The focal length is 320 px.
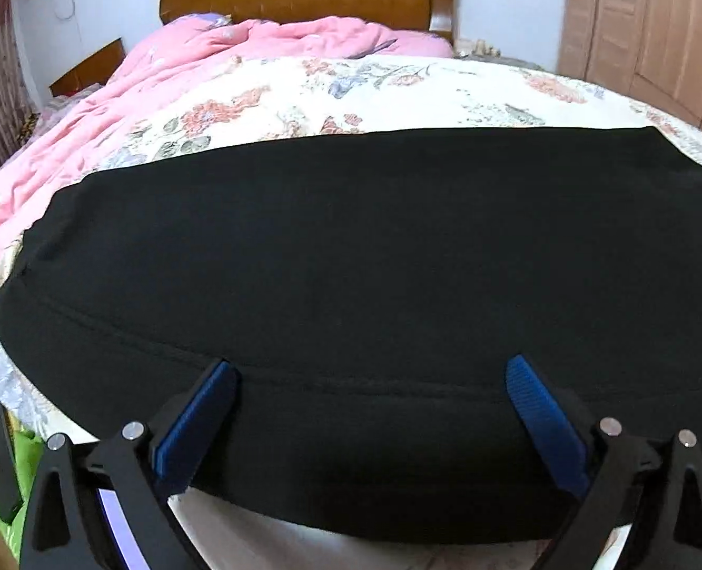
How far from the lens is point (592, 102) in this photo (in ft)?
0.985

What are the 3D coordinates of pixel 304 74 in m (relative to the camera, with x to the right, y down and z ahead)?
(-0.074, -0.306, 0.400)

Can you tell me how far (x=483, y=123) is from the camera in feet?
0.814

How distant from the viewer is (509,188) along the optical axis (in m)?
0.175

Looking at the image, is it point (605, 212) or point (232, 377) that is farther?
point (605, 212)

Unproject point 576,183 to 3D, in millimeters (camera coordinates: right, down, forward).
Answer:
(153, -68, 174)

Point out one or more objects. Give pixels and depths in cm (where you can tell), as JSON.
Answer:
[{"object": "wardrobe", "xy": [689, 19]}, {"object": "floral bedsheet", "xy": [373, 88], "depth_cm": 32.0}]

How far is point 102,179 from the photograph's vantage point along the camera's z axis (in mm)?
216

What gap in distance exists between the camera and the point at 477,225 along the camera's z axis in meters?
0.159

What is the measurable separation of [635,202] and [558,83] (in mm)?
315

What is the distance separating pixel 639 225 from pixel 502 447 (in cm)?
17.5

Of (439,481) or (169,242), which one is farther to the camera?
(169,242)

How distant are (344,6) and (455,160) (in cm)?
164.8

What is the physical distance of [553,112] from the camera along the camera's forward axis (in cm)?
26.9

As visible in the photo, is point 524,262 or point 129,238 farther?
point 129,238

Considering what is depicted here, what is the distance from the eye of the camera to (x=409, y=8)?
1.127m

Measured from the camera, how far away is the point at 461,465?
0.088 meters

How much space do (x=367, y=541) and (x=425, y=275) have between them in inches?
4.34
